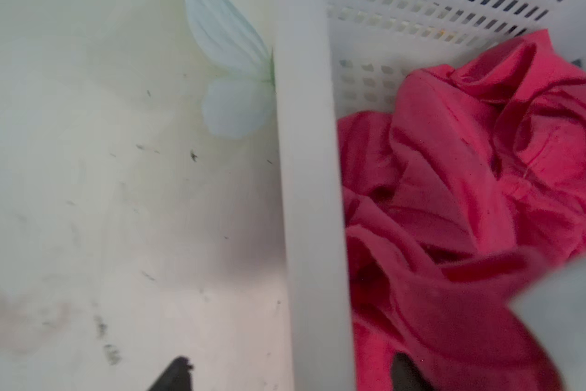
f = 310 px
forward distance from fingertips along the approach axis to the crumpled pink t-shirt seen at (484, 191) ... 6.9 cm
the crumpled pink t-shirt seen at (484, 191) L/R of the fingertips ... Right
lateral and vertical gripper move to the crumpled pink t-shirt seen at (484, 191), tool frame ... 9.5 cm to the right; 2.2 cm up
